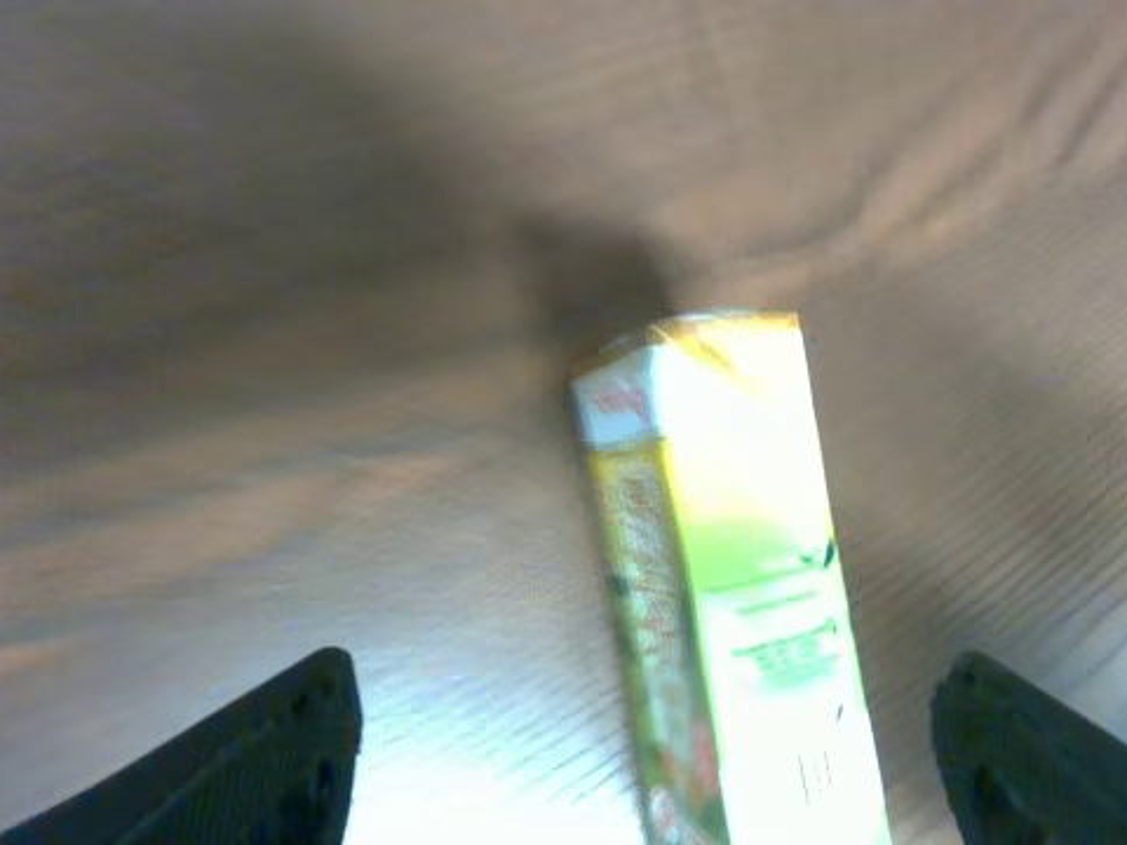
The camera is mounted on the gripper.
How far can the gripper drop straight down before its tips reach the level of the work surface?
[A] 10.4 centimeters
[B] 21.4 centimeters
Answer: A
